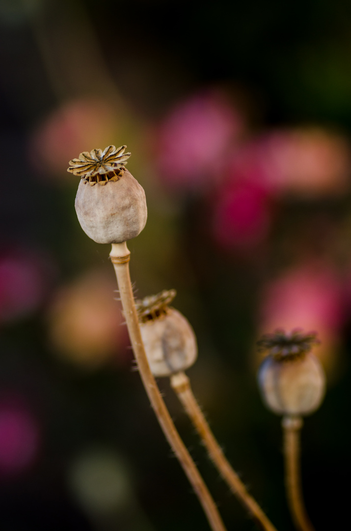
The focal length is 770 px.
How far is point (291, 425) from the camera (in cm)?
24.0
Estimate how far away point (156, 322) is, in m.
0.213
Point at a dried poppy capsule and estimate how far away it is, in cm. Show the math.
Position in the image: (108, 196)
Edges: (94, 150), (121, 242)
Size in pixels = √((121 - 94)² + (242 - 150)²) = 96 px
Real size ≈ 2.2 cm
Depth = focal length · real size / size in pixels = 770 · 2.2 / 96 = 17.6 cm
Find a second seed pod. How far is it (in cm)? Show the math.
Position in the image: (165, 335)
Edges: (152, 296), (177, 371)
Size in pixels = √((177 - 152)² + (371 - 296)²) = 79 px
Real size ≈ 2.2 cm
Depth = focal length · real size / size in pixels = 770 · 2.2 / 79 = 21.4 cm
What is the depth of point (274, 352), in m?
0.227
